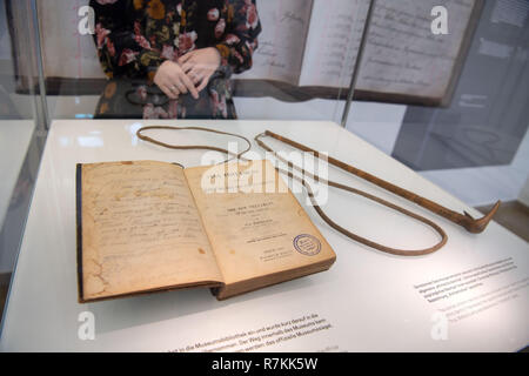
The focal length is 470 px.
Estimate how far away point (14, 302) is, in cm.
48.7
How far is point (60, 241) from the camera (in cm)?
57.2
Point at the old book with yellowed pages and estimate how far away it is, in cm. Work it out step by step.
Pixel: (189, 229)
Endpoints: (79, 225), (326, 241)
Size in the image = √((326 - 79)² + (241 - 225)²) = 248 px
Real size ≈ 28.0 cm
Distance = focal length × real size / size in the image = 470 × 28.0 / 248 = 53.1 cm
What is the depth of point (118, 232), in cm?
50.2
